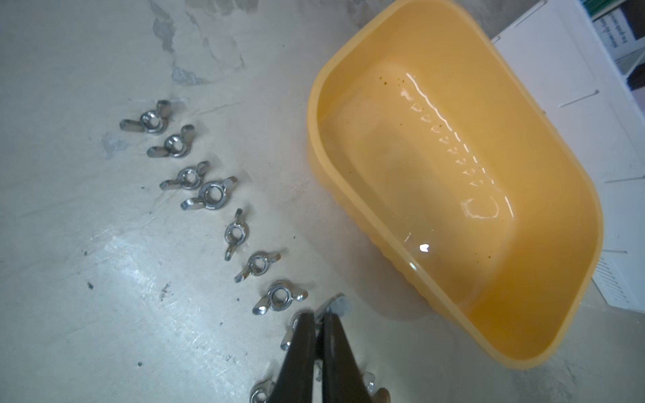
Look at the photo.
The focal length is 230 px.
The storage box at (348, 195) and the point at (154, 96): which one is nearer to the camera?
(a) the point at (154, 96)
(b) the storage box at (348, 195)
b

farther from camera: the point at (429, 346) than the point at (114, 213)?
(a) No
(b) Yes
b

Which is closer: the point at (185, 145), the point at (494, 308)?
(a) the point at (494, 308)
(b) the point at (185, 145)
b

Determine whether the point at (541, 120) is located at a distance greater than 30 cm from the camera.
(a) No
(b) Yes
a

From where this photo was taken, how far away is the point at (245, 254)?
(a) 18 cm
(b) 12 cm
a

